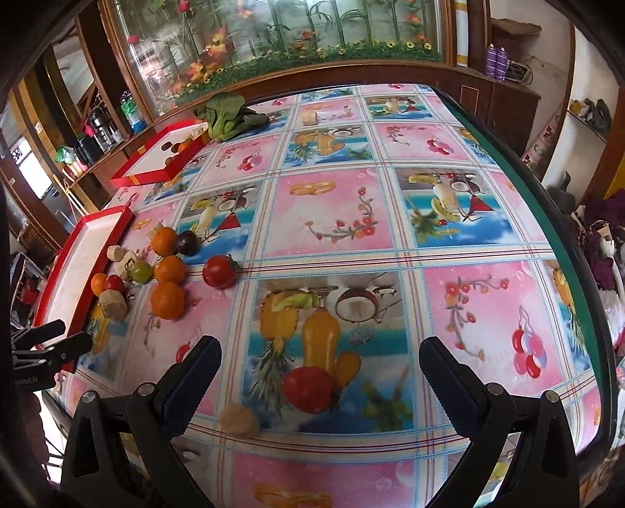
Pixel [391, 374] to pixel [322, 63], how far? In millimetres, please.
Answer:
Somewhere around 1359 mm.
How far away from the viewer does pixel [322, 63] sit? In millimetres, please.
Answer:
Estimated at 901 mm.
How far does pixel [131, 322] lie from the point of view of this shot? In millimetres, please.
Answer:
I'd say 209 mm.
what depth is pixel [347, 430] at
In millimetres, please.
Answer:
Its depth is about 132 mm.
